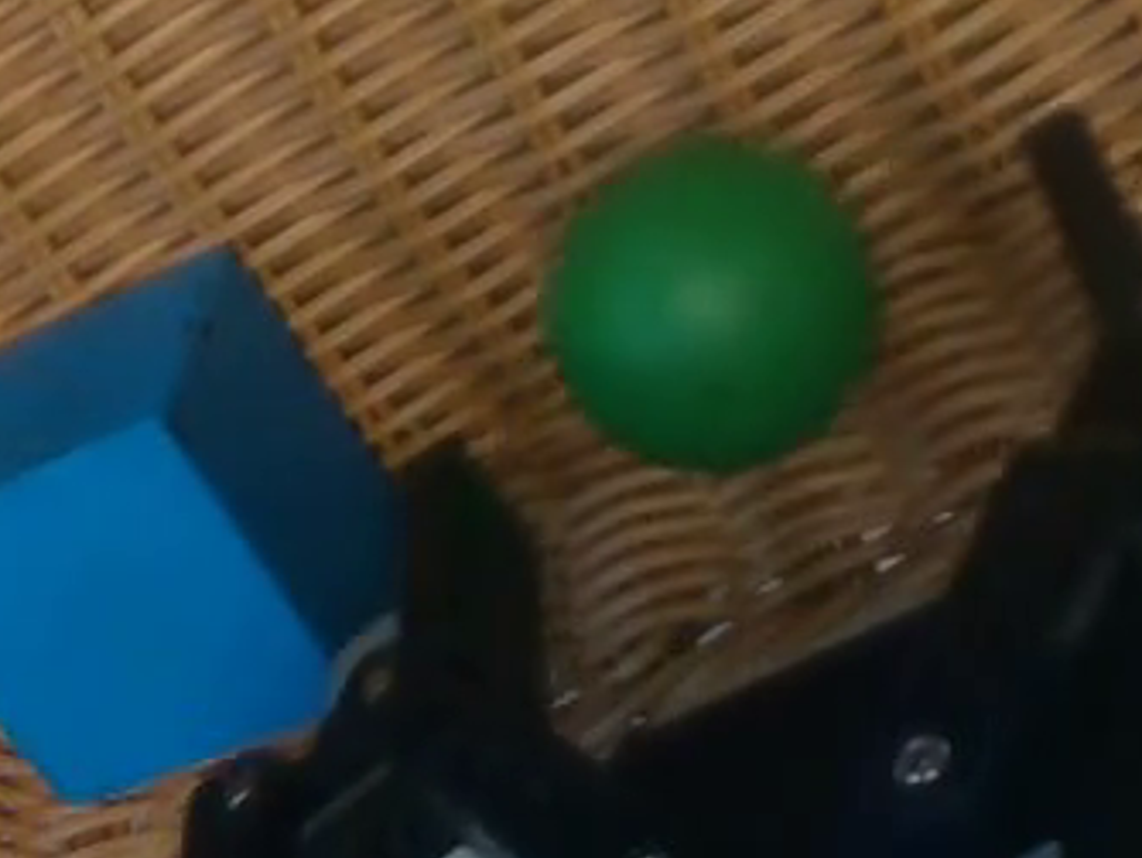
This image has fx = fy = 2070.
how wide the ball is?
roughly 4.4 cm
